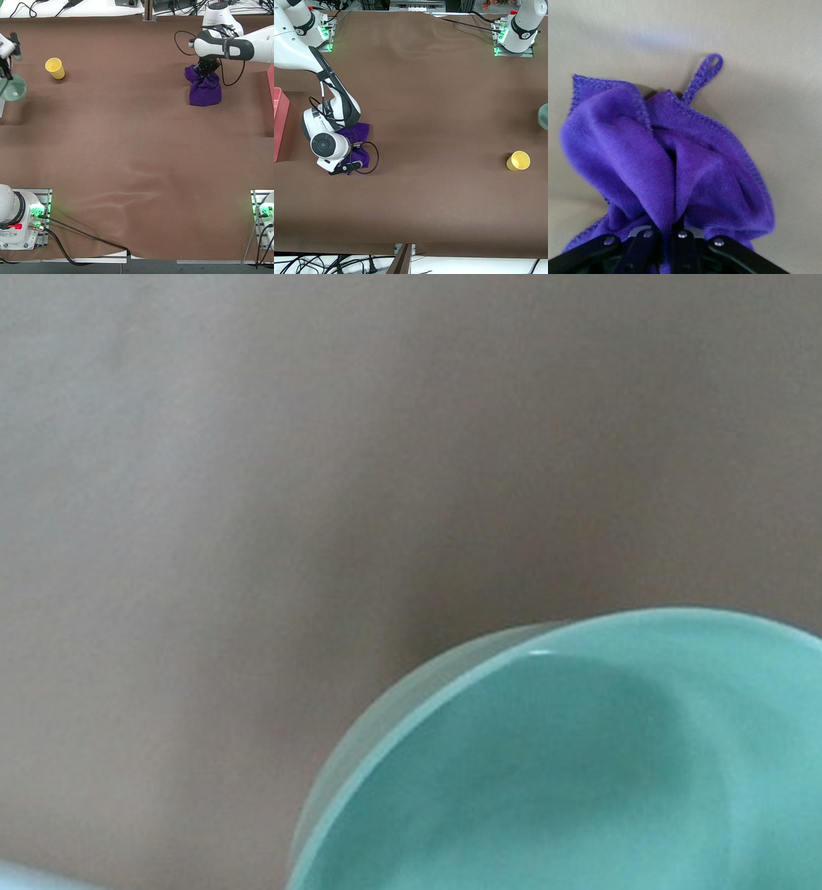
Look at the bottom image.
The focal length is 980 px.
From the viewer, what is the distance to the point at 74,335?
0.838 ft

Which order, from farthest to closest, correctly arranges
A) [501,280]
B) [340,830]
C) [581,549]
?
[581,549]
[501,280]
[340,830]

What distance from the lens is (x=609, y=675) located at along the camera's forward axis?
0.695 ft

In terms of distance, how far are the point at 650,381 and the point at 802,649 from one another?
12.6 centimetres

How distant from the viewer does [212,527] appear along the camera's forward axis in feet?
0.894

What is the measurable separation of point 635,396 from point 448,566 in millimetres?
71

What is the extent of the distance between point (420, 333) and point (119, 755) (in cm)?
15.1

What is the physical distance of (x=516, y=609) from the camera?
11.39 inches

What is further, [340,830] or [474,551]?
[474,551]

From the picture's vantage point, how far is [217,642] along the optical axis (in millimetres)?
281

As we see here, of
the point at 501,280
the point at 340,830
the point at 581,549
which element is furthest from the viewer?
the point at 581,549

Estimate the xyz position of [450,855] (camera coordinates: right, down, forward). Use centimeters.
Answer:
(0.9, 6.1, 21.8)

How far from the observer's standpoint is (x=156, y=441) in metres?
0.265

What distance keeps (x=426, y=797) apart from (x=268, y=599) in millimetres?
90

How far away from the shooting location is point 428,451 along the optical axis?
0.275 metres

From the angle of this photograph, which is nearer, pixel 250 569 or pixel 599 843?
pixel 599 843

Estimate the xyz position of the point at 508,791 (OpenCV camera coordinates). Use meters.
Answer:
(0.021, 0.046, 0.218)

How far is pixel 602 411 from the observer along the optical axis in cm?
27.8

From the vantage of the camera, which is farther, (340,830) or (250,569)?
(250,569)

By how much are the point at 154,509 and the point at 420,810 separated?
116 millimetres

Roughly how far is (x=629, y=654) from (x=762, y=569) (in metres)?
0.112

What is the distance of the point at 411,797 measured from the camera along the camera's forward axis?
0.697 feet

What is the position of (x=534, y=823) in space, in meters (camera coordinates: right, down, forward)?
(0.027, 0.054, 0.220)
